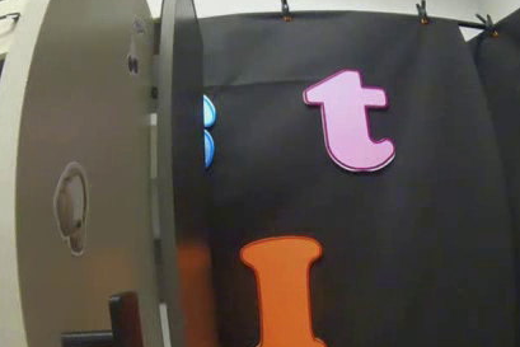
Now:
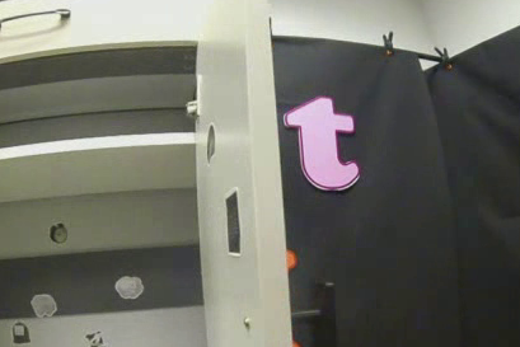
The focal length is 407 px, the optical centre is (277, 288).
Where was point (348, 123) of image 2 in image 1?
[380, 98]
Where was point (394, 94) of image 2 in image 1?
[434, 65]
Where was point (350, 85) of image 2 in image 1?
[381, 57]
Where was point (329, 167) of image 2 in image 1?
[359, 145]
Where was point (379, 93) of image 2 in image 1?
[416, 64]
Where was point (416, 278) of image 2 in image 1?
[465, 272]
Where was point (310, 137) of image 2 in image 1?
[335, 114]
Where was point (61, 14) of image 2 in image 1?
[13, 18]
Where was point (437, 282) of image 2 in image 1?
[491, 277]
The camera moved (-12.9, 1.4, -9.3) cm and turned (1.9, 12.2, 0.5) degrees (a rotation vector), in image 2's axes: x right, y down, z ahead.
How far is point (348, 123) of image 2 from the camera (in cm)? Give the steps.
Match in image 1: (380, 98)
Lens distortion: too large to triangulate
Estimated depth ≈ 97.1 cm
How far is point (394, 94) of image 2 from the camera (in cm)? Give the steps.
Match in image 1: (434, 65)
Lens distortion: too large to triangulate
Estimated depth ≈ 102.6 cm
